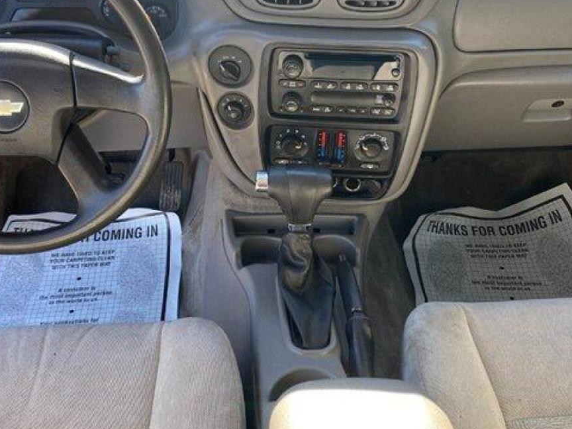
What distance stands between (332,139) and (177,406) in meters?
0.59

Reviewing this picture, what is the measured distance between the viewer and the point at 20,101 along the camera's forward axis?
98 cm

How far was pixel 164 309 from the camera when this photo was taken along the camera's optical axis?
5.29 feet

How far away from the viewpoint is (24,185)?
192cm

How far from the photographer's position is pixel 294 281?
131 centimetres

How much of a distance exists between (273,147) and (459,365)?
548mm

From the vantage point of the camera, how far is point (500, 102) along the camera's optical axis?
4.68 ft

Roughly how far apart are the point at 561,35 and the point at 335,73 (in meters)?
0.42

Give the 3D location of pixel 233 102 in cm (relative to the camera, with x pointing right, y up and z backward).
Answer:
(-10, 20, -129)

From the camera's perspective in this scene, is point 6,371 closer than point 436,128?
Yes

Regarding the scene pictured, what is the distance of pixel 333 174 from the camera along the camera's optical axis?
4.65ft

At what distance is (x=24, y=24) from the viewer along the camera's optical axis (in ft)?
3.94

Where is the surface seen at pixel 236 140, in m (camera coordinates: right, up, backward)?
(-0.10, 0.14, -1.36)

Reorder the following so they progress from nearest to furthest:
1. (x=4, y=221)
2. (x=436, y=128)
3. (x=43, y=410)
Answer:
1. (x=43, y=410)
2. (x=436, y=128)
3. (x=4, y=221)

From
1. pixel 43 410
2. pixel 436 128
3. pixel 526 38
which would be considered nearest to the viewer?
pixel 43 410

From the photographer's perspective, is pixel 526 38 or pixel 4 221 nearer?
pixel 526 38

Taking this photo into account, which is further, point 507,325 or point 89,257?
point 89,257

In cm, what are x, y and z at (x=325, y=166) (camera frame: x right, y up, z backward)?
(8, 10, -141)

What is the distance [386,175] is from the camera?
55.8 inches

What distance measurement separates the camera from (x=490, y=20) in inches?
49.4

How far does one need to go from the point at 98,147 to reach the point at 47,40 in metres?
0.37

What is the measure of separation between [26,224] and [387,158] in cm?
98

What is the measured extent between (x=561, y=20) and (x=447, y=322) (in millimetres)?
588
